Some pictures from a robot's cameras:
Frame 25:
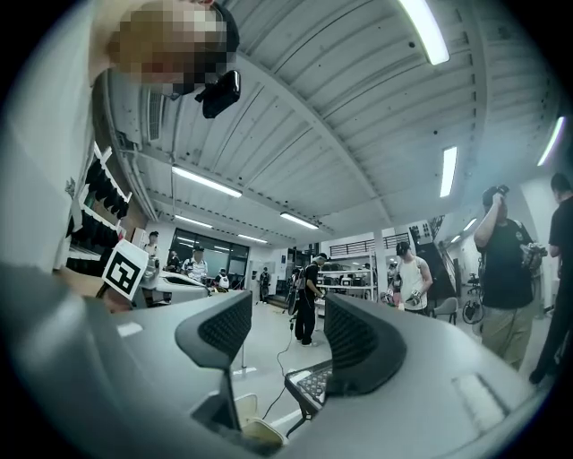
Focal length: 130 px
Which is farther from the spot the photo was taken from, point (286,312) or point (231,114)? Point (286,312)
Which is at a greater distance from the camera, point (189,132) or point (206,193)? Point (206,193)
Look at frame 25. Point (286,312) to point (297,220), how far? 3.13 m
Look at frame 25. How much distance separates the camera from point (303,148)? 1.67 m
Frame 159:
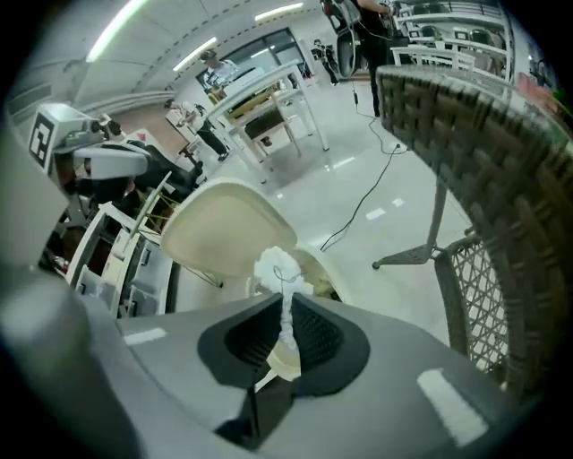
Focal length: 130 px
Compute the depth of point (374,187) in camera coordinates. 0.75 m
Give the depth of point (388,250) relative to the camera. 0.57 m
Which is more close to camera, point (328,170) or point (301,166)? Point (328,170)
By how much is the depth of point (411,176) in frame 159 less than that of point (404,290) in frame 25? 0.63 m
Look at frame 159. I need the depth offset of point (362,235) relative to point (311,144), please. -0.67 m
